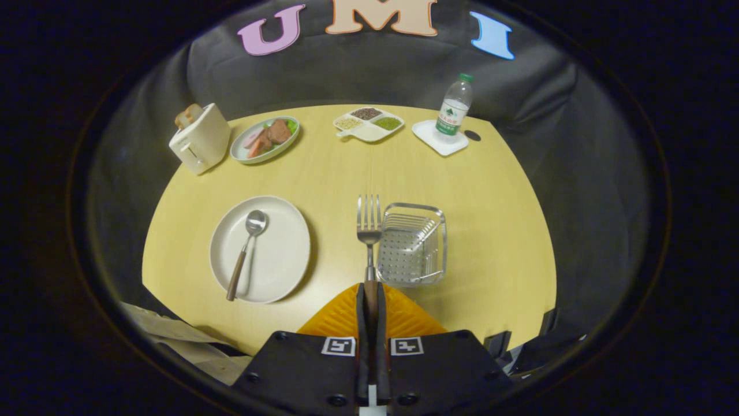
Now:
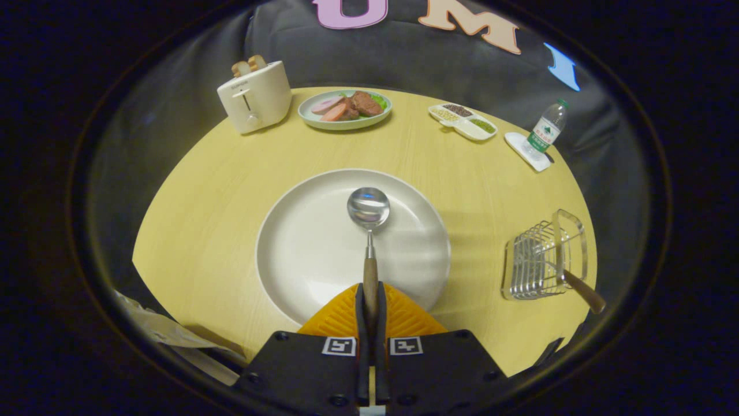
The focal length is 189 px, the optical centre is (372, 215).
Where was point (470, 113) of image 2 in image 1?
[378, 113]
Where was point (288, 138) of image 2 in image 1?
[227, 175]
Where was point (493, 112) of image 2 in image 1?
[414, 103]
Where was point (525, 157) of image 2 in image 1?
[432, 144]
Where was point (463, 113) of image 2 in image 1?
[369, 115]
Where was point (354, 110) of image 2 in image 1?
[268, 141]
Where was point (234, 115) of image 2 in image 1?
[186, 161]
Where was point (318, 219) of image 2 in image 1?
[244, 235]
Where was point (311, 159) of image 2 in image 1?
[240, 190]
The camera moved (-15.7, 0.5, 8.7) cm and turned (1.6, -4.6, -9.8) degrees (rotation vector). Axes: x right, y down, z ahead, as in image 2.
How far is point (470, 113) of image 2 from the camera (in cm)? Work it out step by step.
In image 1: (378, 113)
Lens distortion: too large to triangulate
Depth by eye ≈ 40.1 cm
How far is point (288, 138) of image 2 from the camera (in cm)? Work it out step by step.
In image 1: (227, 175)
Lens distortion: too large to triangulate
Depth by eye ≈ 33.0 cm
